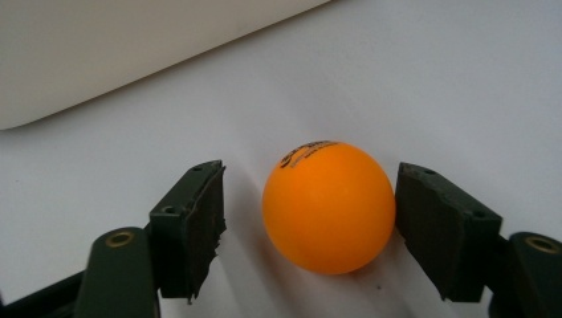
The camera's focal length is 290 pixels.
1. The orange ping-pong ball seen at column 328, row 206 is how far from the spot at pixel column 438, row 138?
7.9 centimeters or so.
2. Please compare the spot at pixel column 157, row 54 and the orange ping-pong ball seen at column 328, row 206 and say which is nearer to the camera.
The orange ping-pong ball seen at column 328, row 206, it seems.
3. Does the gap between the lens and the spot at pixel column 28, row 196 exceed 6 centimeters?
yes
